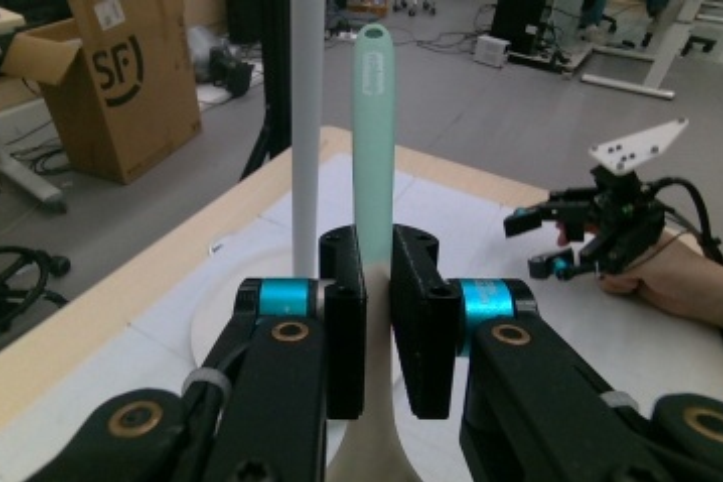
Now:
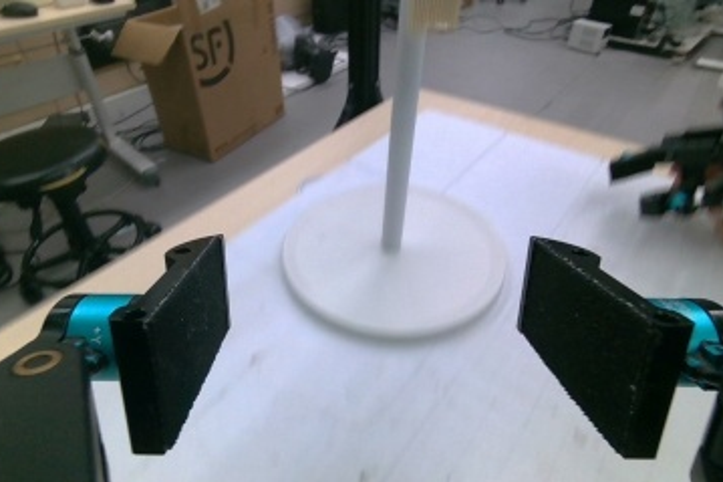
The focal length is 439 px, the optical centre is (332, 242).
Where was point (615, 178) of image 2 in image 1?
[509, 234]
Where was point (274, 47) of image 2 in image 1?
[188, 62]
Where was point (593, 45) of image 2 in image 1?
[495, 59]
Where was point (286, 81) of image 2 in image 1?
[203, 95]
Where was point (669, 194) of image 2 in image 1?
[553, 258]
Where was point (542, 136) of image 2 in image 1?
[448, 177]
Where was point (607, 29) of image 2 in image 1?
[507, 45]
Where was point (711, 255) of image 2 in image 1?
[592, 302]
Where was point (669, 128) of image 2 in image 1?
[562, 139]
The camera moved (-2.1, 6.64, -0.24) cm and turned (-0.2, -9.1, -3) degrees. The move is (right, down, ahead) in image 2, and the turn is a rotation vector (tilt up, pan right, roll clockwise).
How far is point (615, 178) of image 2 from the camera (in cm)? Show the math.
Same point in image 1: (509, 234)
Lens distortion: small
Without the rotation = (509, 234) rotated by (0.2, 9.1, 3) degrees = (597, 244)
Disparity in y = 244 − 178 = 66 px
Pixels from centre = 244 − 242 = 2 px
Depth = (focal length × move down − pixels from centre × move ahead) ÷ disparity = (439 × 6.64 − 2 × (-0.24)) ÷ 66 = (2914.96 − (-0.48)) ÷ 66 = 2915.44 ÷ 66 = 44.2 cm
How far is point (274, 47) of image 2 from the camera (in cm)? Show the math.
Same point in image 1: (188, 62)
Lens distortion: small
Without the rotation = (188, 62) rotated by (0.2, 9.1, 3) degrees = (271, 62)
Disparity in y = 62 − 47 = 15 px
Pixels from centre = 62 − 242 = -180 px
Depth = (focal length × move down − pixels from centre × move ahead) ÷ disparity = (439 × 6.64 − (-180) × (-0.24)) ÷ 15 = (2914.96 − 43.2) ÷ 15 = 2871.76 ÷ 15 = 191.5 cm
